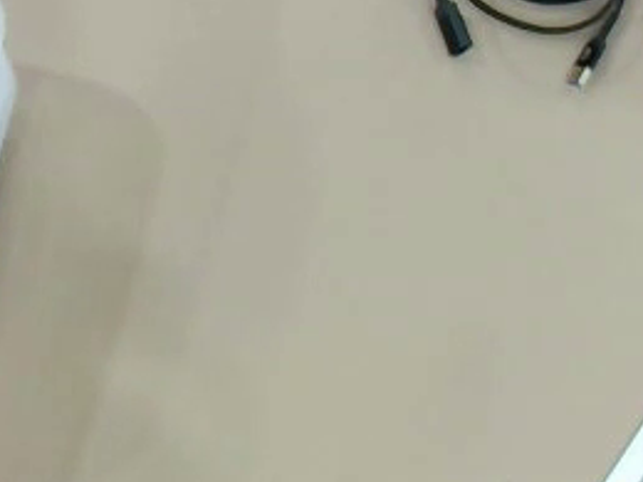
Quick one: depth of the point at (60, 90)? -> 53.9 cm or so.
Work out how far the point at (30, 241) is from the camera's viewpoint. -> 52.1 cm.
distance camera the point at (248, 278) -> 51.9 cm, roughly.
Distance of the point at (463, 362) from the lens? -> Approximately 51.2 cm.
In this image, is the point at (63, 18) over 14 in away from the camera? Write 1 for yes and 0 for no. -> 1
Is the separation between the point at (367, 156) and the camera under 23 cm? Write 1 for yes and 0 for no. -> 0
